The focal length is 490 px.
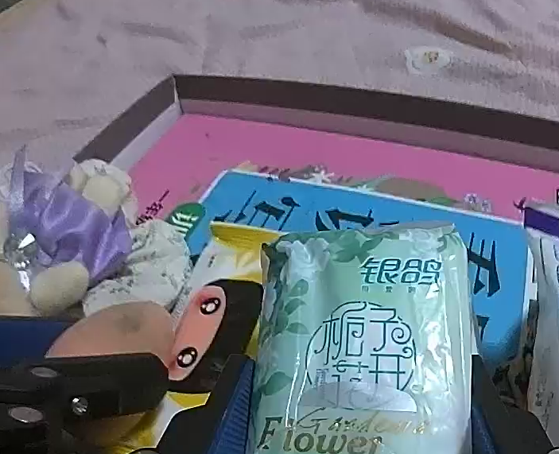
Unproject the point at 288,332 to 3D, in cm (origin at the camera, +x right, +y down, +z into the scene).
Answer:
(0.2, 2.4, 10.9)

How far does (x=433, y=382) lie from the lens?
0.094m

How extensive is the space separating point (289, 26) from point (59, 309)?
296 millimetres

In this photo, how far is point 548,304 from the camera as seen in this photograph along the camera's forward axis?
0.115 meters

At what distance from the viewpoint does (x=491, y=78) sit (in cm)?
29.5

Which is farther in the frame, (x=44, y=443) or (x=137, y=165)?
(x=137, y=165)

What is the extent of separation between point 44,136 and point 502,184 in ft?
0.980

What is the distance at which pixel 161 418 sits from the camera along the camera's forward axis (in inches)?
6.02

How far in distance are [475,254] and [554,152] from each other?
0.086 m

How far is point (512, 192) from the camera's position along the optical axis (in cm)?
23.2

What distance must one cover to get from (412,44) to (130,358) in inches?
11.79

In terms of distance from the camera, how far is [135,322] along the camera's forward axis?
15.6 cm

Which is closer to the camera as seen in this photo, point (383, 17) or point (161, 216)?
point (161, 216)

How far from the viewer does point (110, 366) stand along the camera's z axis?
13.1 cm

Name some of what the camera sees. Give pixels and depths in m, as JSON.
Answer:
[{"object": "green tissue pack", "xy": [368, 379], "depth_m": 0.097}]

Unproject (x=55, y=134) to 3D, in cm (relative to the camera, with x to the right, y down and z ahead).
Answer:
(-16.0, -6.4, 31.8)

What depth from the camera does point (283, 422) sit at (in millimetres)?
98

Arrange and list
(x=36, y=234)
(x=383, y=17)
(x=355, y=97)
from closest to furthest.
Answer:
(x=36, y=234) → (x=355, y=97) → (x=383, y=17)
